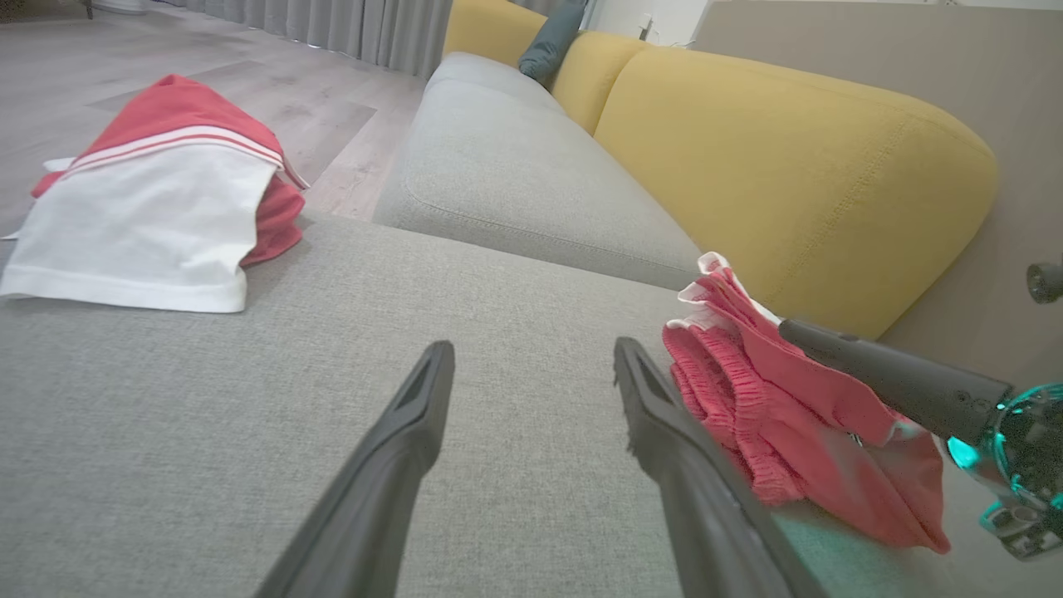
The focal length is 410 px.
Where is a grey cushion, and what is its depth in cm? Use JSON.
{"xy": [507, 183], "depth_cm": 62.2}
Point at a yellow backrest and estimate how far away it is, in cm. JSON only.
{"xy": [820, 179], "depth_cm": 59.4}
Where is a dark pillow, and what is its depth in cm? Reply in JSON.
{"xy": [544, 55], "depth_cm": 209.9}
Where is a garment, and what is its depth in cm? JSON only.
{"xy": [781, 408], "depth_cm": 22.0}
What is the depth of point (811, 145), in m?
0.619
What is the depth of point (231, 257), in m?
0.232
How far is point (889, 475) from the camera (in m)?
0.214
